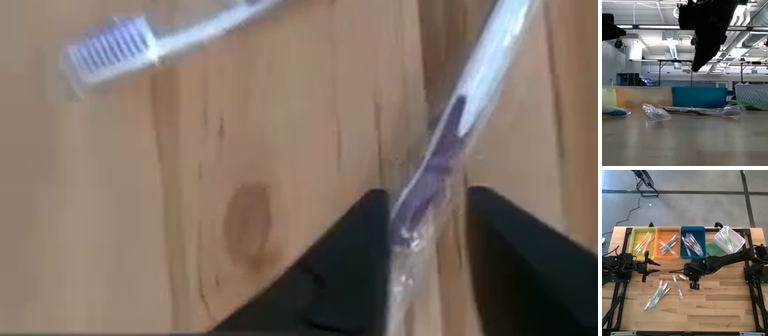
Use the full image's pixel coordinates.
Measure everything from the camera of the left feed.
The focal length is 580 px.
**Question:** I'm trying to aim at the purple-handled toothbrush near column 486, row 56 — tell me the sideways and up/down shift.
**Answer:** right 2.6 centimetres and up 0.2 centimetres

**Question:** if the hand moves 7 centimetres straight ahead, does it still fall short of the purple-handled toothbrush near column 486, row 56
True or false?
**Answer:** true

